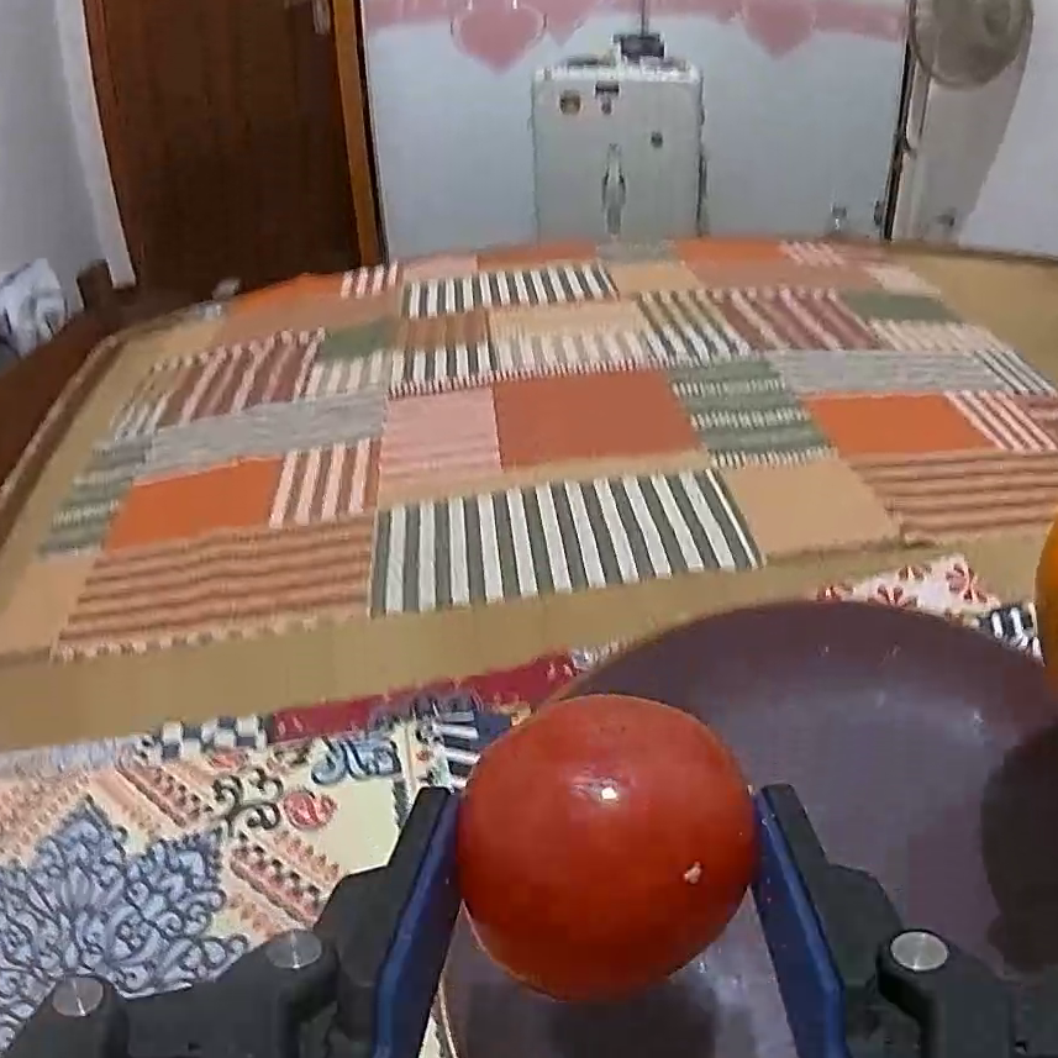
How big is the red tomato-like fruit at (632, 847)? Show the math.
Real span ≈ 4.3 cm
Edges: (457, 847), (756, 847)
Span in the image = 756 - 457 = 299 px
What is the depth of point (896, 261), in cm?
113.1
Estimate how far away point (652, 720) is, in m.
0.113
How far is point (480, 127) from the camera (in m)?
1.607
